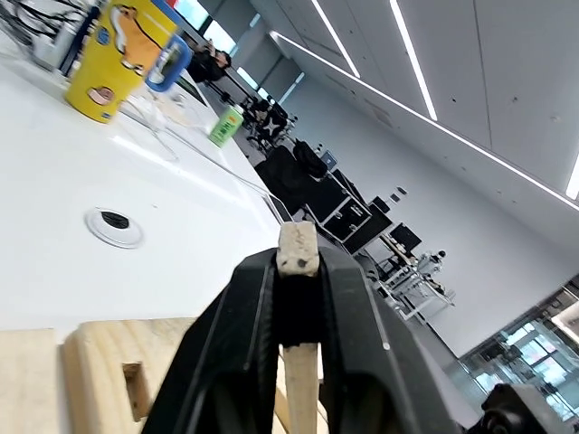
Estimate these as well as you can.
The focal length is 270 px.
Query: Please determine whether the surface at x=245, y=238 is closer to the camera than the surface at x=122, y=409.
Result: nope
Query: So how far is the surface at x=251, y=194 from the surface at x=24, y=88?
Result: around 0.496 m
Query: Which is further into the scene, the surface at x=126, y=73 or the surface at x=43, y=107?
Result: the surface at x=126, y=73
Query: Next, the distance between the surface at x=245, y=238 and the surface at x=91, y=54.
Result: around 0.361 m
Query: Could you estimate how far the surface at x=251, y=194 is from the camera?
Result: around 0.789 m
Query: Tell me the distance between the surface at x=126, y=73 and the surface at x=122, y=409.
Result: around 0.465 m
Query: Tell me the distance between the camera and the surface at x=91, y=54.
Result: around 0.399 m
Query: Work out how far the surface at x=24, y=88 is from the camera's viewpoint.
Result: around 0.363 m
